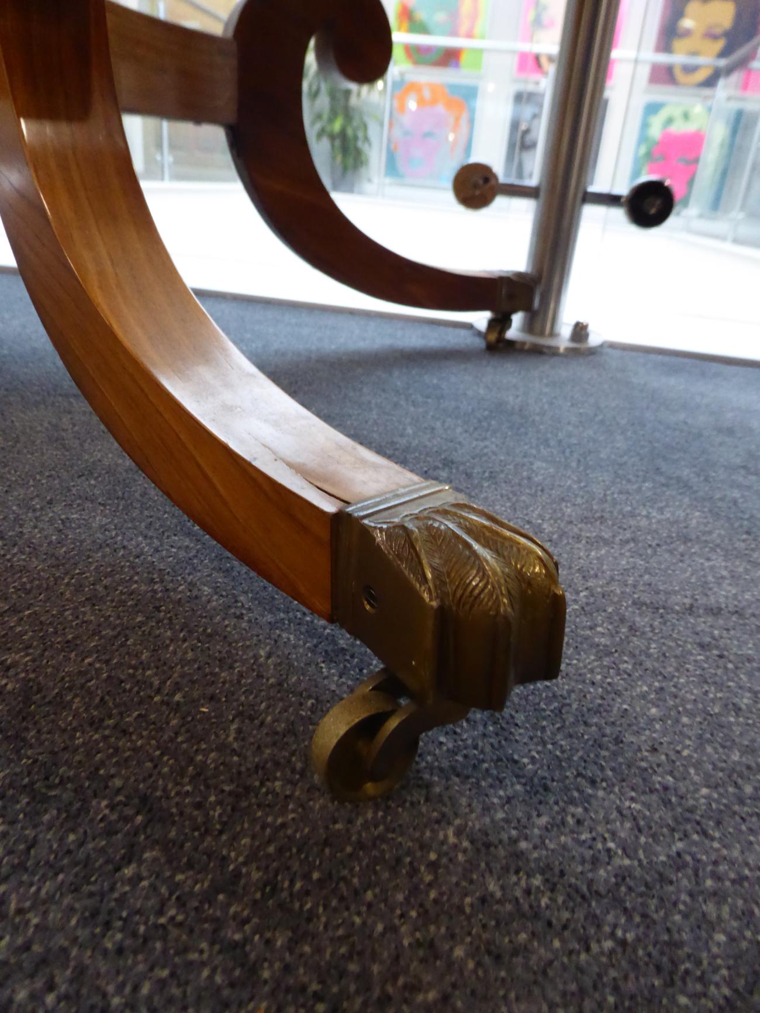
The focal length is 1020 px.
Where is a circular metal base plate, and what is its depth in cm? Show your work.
Location: (546, 342)
Opposite edges: (475, 329), (601, 346)
Span in the image = sqrt((601 - 475)^2 + (346 - 329)^2) = 127 px
Physical span: about 14.0 cm
Distance = focal length * physical span / span in the image = 1020 * 14.0 / 127 = 112.4 cm
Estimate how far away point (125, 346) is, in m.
0.59
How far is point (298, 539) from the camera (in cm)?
55.4
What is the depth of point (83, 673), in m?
0.59
